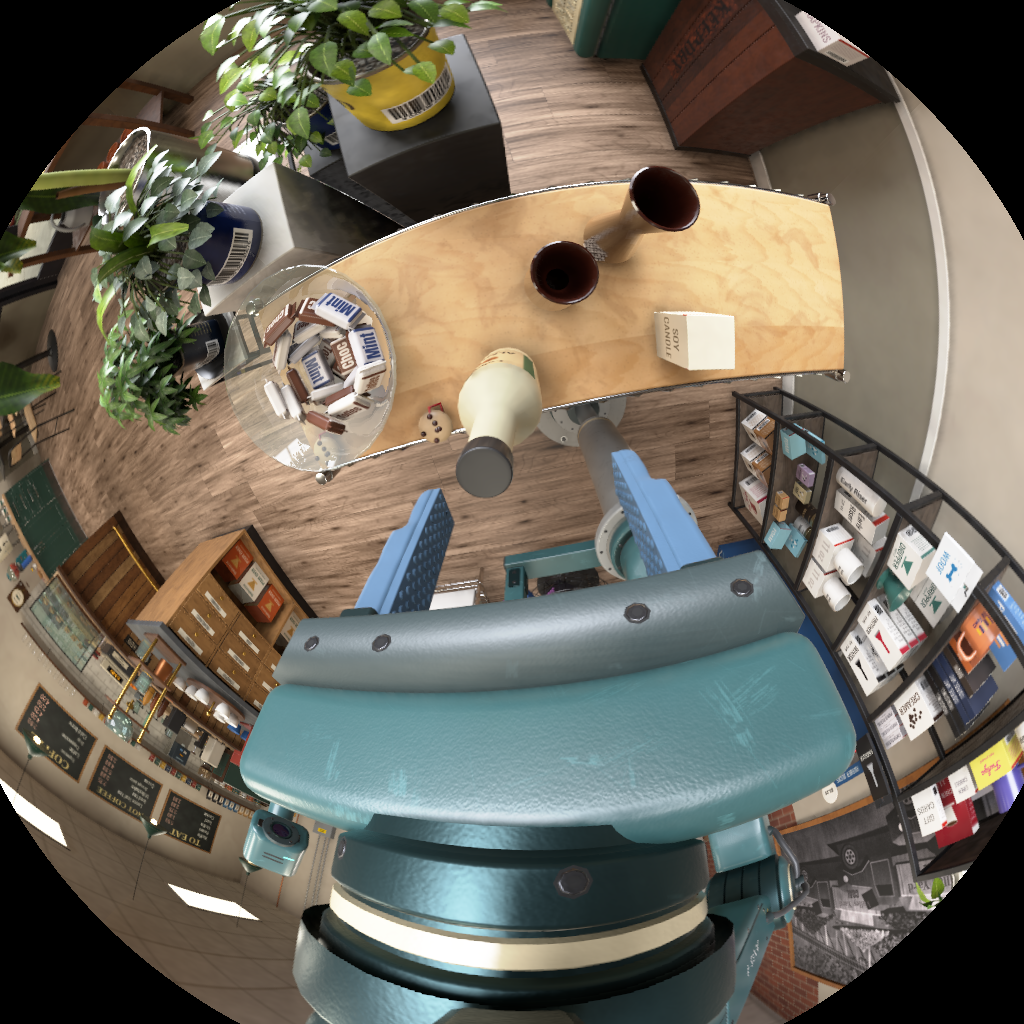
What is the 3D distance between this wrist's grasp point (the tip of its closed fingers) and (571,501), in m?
1.436

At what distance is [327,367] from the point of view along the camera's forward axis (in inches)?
14.57

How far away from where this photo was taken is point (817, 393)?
0.963 meters

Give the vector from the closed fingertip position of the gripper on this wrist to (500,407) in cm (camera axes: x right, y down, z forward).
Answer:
(-1.5, -6.4, 8.7)

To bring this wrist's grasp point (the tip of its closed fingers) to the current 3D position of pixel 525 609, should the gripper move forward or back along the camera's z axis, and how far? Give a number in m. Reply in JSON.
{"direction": "back", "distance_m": 0.088}

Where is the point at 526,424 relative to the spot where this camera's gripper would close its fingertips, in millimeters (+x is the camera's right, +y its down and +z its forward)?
(4, -58, 115)

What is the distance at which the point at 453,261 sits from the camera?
343 mm

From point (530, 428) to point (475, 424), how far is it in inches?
2.65

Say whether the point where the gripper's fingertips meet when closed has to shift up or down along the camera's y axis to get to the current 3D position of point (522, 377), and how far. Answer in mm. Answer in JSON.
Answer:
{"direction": "up", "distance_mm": 99}

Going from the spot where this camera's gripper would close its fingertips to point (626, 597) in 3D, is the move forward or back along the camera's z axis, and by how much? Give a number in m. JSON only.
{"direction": "back", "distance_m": 0.092}

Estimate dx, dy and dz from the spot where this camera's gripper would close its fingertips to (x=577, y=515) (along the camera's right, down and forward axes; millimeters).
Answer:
(297, 26, 1452)

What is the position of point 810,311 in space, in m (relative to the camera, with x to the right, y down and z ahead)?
(0.446, -0.300, 0.323)

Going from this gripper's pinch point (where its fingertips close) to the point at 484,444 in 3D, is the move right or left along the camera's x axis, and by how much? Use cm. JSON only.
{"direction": "left", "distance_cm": 2.2}

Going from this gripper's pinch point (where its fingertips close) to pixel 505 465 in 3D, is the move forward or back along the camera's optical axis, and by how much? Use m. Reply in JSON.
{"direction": "forward", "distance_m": 0.028}

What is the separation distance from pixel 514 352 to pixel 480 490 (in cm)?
23.6

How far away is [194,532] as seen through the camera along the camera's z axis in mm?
1797

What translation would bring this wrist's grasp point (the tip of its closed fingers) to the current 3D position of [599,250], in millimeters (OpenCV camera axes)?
(86, -269, 139)

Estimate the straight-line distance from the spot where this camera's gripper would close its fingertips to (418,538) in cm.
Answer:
5.4

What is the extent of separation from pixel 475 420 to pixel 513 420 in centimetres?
2.6

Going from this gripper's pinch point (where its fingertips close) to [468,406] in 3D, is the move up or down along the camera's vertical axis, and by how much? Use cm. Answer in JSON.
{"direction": "up", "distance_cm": 7.2}
